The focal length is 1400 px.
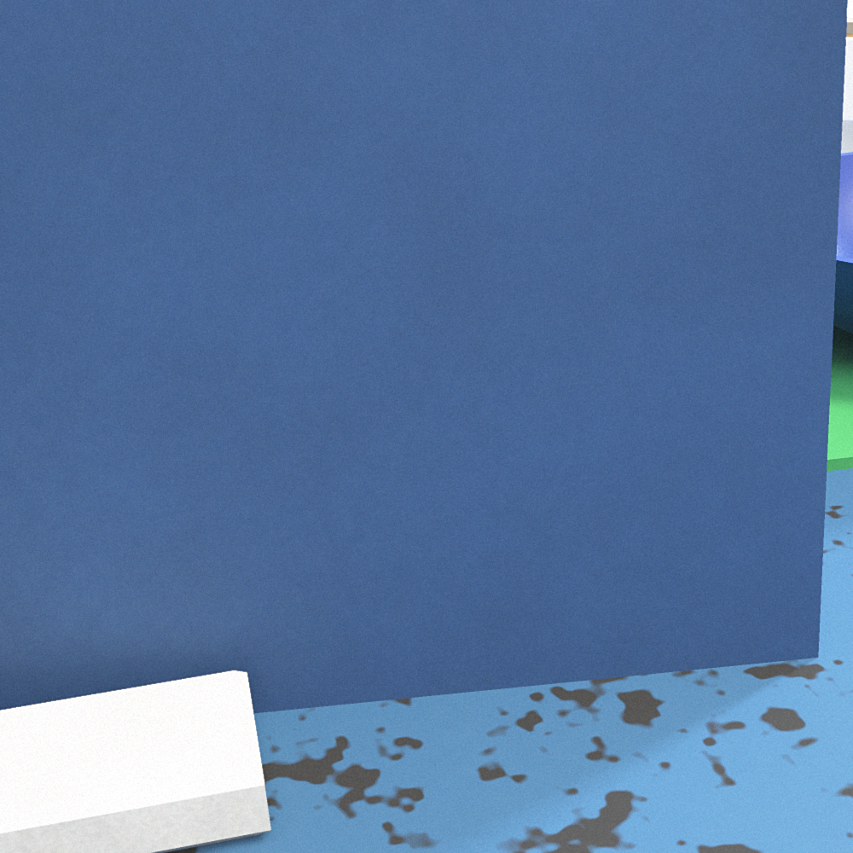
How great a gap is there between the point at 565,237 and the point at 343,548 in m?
0.060

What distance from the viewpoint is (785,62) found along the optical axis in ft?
0.646

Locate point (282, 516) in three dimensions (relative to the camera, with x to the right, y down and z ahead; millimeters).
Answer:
(-22, 14, 219)

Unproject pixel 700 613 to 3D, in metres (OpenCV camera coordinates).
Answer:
(0.045, 0.031, 0.231)

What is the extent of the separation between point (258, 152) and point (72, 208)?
28 mm

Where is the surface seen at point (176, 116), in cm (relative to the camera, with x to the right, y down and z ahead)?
(-3.5, -4.3, 19.4)

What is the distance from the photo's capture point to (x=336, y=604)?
0.226m

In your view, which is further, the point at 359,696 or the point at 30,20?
the point at 359,696

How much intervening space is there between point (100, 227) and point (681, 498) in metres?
0.099

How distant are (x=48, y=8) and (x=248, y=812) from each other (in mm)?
115

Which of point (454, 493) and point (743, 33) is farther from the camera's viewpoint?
point (454, 493)

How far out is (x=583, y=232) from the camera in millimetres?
204

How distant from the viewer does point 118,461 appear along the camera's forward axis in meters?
0.213

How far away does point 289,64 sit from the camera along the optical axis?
19.2 cm

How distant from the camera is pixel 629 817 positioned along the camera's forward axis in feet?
0.662

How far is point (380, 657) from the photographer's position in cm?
23.0

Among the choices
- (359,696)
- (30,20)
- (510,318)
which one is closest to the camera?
(30,20)

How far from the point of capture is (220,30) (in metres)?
0.190

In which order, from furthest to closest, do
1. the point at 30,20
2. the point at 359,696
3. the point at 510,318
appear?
the point at 359,696 > the point at 510,318 > the point at 30,20

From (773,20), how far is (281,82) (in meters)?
0.069

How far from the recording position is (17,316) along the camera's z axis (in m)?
0.203

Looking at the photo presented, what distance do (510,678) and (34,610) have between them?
0.078m
